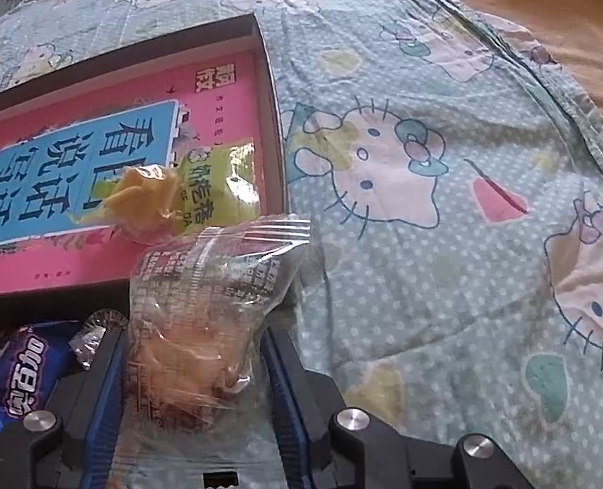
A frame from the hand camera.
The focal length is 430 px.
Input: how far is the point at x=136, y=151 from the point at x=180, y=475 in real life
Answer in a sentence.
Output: Taking depth into account, the point at x=180, y=475 and the point at x=136, y=151 are 19.7 centimetres apart.
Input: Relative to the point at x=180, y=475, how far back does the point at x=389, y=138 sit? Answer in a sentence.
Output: The front-to-back separation from the point at x=180, y=475 back to the point at x=389, y=138 is 10.2 centimetres.
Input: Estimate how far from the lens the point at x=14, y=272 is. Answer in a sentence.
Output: The point at x=14, y=272 lies at roughly 20.5 centimetres from the camera.
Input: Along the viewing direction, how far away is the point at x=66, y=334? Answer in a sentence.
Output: As far as I can tell, the point at x=66, y=334 is 15.3 centimetres from the camera.
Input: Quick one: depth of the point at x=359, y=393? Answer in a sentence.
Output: In this image, the depth of the point at x=359, y=393 is roughly 15.3 centimetres.
